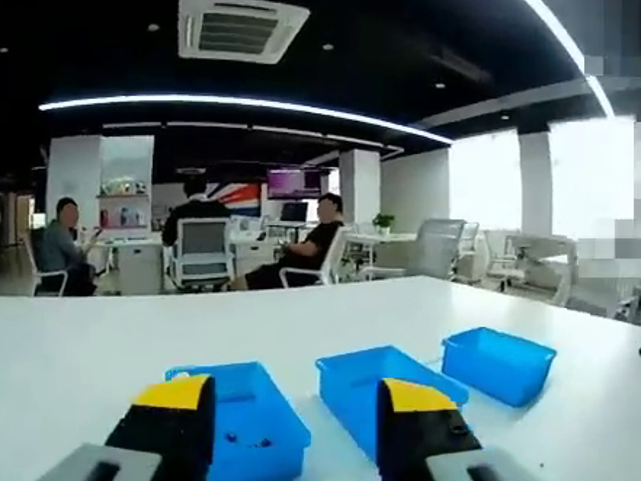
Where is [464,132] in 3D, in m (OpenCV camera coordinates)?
(2.329, -1.694, 4.323)

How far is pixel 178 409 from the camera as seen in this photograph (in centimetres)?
7.8

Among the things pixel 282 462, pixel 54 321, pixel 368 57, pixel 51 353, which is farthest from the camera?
pixel 368 57

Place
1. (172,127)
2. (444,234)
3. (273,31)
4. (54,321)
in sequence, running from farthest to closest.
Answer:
1. (172,127)
2. (273,31)
3. (444,234)
4. (54,321)

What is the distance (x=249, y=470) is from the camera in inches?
8.08

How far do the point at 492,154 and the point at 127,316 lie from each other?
4.90 metres

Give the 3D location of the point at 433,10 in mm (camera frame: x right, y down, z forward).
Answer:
(942, -1778, 1791)

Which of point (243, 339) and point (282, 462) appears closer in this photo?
point (282, 462)

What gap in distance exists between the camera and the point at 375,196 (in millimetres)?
5113

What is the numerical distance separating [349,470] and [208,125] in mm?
4641

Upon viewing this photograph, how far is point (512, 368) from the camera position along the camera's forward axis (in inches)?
12.84

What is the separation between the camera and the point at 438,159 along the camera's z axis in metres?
4.66

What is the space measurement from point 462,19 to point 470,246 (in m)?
3.02

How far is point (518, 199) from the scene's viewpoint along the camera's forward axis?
3789mm

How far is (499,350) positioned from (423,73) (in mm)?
3213

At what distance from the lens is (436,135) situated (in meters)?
4.43

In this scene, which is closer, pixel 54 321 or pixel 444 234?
pixel 54 321

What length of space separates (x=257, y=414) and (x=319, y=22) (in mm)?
2602

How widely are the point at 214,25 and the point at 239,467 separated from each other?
2.47 meters

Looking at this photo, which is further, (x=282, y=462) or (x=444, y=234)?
(x=444, y=234)

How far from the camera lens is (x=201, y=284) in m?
2.38

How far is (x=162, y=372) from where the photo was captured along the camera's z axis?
1.333 feet

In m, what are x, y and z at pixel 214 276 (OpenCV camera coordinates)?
(-0.868, 0.301, 2.415)
